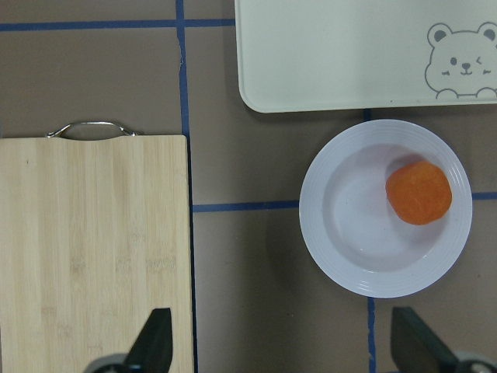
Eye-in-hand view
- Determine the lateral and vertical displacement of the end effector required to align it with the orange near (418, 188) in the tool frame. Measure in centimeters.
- right: 18.0cm / up: 2.8cm
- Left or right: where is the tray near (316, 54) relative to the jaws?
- right
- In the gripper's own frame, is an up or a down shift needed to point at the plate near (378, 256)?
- down
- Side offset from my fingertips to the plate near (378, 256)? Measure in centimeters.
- right: 15.4cm
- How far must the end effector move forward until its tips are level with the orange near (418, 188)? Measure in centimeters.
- roughly 26.3cm
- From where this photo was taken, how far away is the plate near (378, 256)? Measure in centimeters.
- roughly 47.4cm
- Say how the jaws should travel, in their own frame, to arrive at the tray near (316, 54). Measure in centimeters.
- right: 7.1cm / up: 19.5cm / forward: 33.5cm
